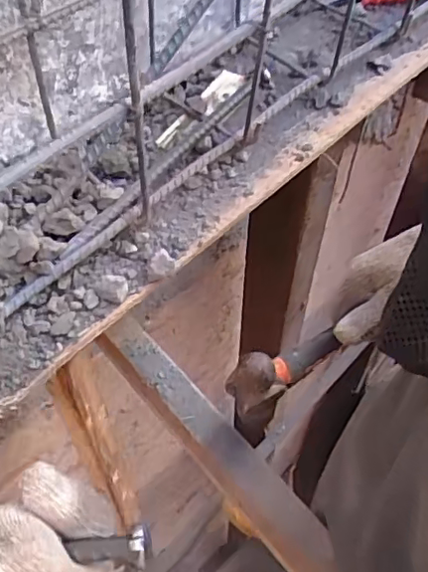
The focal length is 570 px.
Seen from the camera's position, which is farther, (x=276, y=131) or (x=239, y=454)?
(x=276, y=131)

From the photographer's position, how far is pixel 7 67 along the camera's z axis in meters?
0.503

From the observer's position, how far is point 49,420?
3.250 ft

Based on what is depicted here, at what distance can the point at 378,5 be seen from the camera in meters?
0.778

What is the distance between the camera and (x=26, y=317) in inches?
18.64

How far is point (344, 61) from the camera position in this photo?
658 millimetres

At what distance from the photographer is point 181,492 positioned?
1.376 metres

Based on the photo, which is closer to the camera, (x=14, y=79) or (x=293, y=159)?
(x=14, y=79)

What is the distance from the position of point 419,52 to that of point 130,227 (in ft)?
1.514

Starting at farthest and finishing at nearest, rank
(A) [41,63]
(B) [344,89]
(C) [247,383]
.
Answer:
(B) [344,89] > (A) [41,63] > (C) [247,383]

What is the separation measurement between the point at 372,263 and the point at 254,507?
247 mm

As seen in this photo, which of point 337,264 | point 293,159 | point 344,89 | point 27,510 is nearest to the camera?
point 27,510

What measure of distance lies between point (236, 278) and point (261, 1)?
0.619 m

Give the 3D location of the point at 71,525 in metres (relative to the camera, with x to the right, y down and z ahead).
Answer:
(-0.079, 0.134, 0.322)

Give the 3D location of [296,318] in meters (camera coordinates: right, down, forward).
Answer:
(0.156, 0.062, 1.099)

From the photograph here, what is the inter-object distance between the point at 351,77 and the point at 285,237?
0.578 m

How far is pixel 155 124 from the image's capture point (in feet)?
2.044

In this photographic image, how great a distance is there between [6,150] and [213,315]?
772 mm

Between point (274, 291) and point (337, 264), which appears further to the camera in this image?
point (337, 264)

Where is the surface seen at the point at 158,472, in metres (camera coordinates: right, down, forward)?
(-0.131, 0.436, 1.358)

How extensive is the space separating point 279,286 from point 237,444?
0.785 m

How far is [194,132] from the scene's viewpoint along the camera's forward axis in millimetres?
582

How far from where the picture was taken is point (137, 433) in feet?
4.232
